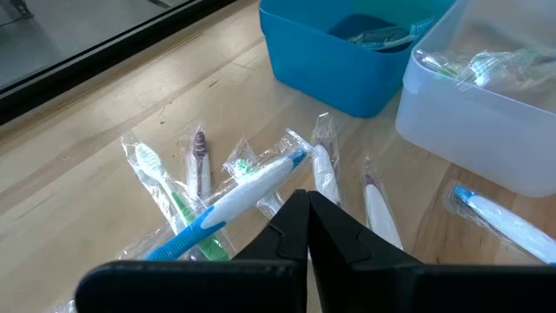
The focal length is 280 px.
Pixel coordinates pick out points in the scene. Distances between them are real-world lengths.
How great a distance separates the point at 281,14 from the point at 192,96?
0.110 meters

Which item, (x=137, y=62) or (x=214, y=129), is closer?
(x=214, y=129)

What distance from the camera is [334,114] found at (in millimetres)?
241

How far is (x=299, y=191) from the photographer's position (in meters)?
0.105

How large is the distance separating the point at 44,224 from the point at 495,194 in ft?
0.985

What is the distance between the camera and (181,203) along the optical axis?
0.536ft

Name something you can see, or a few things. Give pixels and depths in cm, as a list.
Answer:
- blue-and-white toothbrush (248, 189): 15.5 cm

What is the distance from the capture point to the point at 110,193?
19.6 cm

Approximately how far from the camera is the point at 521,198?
0.611 feet

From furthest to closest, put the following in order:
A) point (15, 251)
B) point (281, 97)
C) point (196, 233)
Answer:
point (281, 97), point (15, 251), point (196, 233)

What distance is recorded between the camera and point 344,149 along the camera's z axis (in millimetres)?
217

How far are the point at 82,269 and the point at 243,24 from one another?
30.0 cm

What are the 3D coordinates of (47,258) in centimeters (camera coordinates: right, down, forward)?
(-14.0, 6.0, 16.7)

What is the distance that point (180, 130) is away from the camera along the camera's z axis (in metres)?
0.232

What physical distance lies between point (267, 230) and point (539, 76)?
1.005 ft

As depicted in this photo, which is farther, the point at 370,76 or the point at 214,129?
the point at 214,129

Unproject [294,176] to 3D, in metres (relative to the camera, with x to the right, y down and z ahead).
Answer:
(0.011, 0.012, 0.202)

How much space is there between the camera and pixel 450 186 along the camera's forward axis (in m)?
0.194
